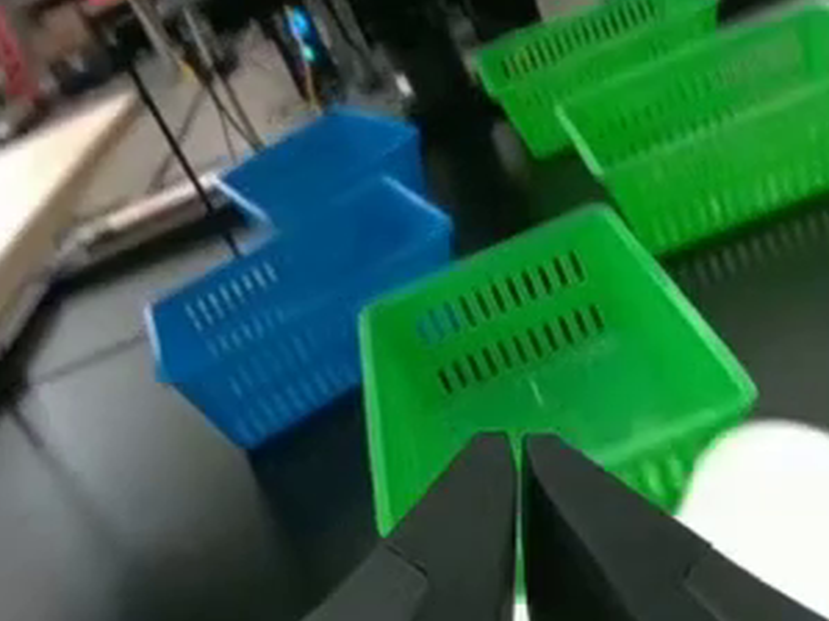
> Would the blue basket at (264, 359) get closer to the centre if the camera's view shifted right?
no
> Turned upside down by a half turn, would the image show the blue basket at (264, 359) in its left half?
no
